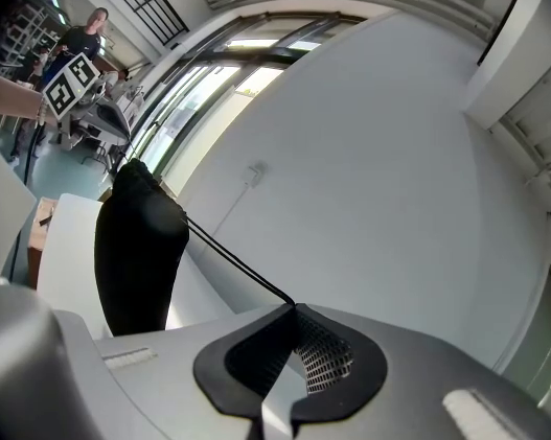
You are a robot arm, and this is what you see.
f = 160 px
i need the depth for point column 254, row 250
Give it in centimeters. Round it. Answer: about 73 cm
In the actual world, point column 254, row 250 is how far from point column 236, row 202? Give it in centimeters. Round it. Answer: about 26 cm
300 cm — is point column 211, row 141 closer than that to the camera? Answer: yep
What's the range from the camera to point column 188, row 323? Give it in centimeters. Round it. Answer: about 41 cm
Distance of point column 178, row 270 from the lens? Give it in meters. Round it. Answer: about 0.60 m
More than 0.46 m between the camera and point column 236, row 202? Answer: yep
